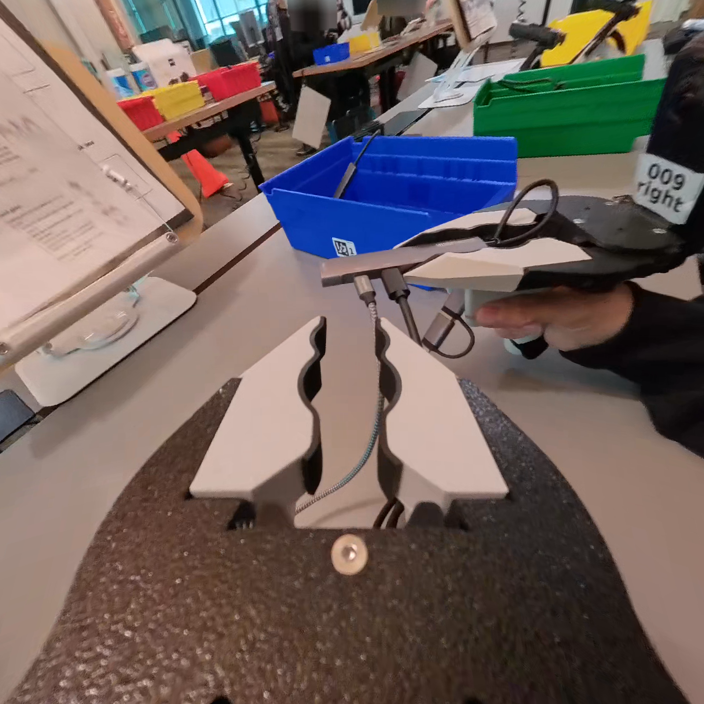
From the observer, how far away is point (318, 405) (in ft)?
0.944

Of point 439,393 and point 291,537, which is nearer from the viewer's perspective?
point 291,537

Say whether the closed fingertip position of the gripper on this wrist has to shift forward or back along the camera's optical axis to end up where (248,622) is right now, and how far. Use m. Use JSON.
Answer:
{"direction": "back", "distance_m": 0.110}

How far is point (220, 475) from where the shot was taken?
6.6cm

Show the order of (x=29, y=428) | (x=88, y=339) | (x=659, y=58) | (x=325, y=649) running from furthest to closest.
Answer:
(x=659, y=58), (x=88, y=339), (x=29, y=428), (x=325, y=649)

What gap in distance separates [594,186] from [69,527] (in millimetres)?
773

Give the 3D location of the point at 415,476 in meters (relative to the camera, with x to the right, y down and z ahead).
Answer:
(0.014, 0.028, 0.067)

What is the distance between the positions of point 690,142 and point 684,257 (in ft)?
0.234

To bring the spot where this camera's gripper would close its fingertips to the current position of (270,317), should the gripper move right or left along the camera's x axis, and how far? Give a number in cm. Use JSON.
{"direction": "left", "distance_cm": 10.9}

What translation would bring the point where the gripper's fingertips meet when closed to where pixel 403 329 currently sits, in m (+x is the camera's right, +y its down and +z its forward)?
(0.058, -0.011, 0.181)

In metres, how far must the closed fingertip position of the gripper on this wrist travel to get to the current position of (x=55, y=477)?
0.346

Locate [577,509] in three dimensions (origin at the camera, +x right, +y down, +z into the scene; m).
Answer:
(0.046, 0.032, 0.061)

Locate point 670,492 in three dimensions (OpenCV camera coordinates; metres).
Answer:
(0.209, 0.092, 0.194)

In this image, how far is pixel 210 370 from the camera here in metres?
0.346

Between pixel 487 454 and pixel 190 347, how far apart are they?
1.286 feet

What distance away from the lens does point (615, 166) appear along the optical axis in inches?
19.53

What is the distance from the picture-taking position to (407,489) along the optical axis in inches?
2.78

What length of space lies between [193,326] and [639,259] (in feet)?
1.481

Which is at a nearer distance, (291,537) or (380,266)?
(291,537)

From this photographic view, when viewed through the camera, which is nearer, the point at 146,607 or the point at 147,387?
the point at 146,607

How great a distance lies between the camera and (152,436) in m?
0.298

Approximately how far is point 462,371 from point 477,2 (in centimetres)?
115.4

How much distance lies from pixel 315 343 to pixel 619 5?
136.9cm

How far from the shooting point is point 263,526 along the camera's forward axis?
5.8 centimetres

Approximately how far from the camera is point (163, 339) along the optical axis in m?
0.402

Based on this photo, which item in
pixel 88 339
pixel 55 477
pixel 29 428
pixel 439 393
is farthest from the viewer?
pixel 88 339

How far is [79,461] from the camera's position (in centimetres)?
29.4
